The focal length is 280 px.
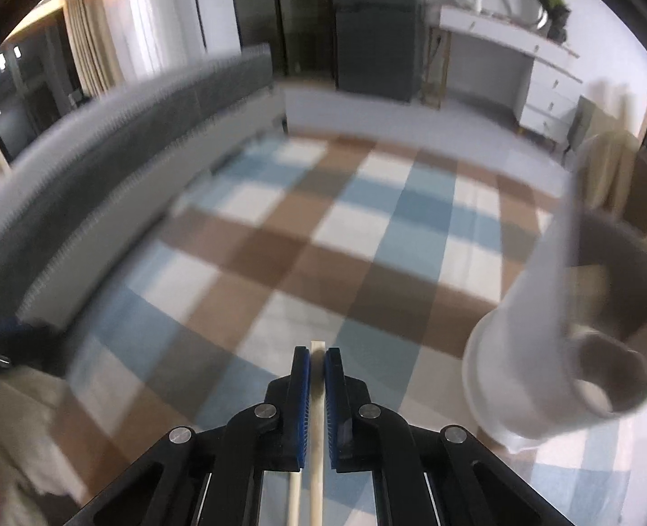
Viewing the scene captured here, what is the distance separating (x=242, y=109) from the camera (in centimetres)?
82.1

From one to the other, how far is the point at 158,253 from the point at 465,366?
0.306m

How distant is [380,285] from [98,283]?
28.68 inches

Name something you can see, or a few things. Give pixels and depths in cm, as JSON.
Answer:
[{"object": "white holder", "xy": [531, 332], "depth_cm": 9.5}]

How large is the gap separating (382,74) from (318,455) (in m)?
1.789

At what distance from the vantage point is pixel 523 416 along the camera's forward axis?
101 millimetres

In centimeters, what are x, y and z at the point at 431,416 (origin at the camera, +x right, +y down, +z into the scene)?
(7.3, 10.1, 15.6)

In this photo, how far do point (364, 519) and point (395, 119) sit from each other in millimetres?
1516

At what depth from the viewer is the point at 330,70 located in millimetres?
1560

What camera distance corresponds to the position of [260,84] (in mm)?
872

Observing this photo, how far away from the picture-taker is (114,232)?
0.552m

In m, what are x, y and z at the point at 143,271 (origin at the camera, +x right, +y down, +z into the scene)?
(-0.189, 0.005, 0.249)

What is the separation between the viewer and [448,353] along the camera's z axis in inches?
7.23

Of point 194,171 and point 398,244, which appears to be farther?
point 194,171

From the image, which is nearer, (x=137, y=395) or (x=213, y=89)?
(x=137, y=395)

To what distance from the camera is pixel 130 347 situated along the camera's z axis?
194 mm

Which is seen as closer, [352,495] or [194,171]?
[352,495]

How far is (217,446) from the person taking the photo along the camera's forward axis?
61mm
